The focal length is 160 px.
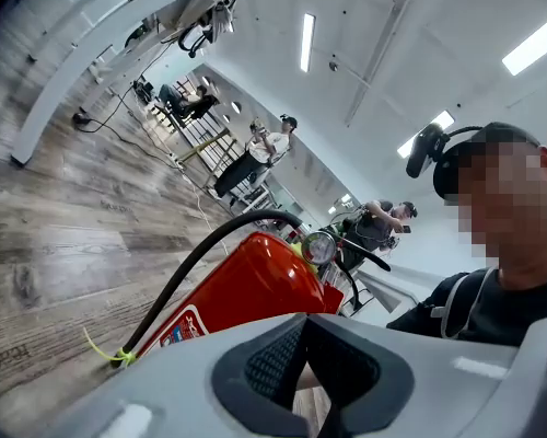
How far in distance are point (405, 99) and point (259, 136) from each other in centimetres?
247.5

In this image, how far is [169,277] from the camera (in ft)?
1.774

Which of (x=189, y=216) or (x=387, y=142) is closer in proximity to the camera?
(x=189, y=216)

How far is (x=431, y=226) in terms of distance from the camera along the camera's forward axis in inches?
87.16

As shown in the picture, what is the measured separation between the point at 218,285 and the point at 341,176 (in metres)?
3.845

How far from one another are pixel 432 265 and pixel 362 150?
313.5cm

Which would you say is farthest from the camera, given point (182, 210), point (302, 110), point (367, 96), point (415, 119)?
point (302, 110)

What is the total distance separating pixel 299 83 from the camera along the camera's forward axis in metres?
3.553

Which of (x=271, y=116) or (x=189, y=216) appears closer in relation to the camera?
(x=189, y=216)

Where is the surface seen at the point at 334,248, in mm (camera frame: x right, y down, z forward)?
(63, 30, 163)

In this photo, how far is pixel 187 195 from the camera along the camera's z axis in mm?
1361

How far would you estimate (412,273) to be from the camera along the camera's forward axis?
73.55 inches

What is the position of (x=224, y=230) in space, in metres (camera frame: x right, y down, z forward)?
(-0.059, 0.013, 0.201)

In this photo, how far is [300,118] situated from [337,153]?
131.5 cm

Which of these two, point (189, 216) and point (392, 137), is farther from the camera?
point (392, 137)

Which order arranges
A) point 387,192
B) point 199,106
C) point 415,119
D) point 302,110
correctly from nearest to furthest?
point 415,119 < point 199,106 < point 387,192 < point 302,110

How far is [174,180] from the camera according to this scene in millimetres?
1339

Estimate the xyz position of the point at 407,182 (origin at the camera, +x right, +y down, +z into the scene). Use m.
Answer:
(2.874, -0.876, 2.901)

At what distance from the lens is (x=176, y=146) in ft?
8.032

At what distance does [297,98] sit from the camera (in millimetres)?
3936

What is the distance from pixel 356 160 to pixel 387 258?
2429 millimetres

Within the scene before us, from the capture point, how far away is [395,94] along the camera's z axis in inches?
79.69

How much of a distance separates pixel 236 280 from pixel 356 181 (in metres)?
3.968
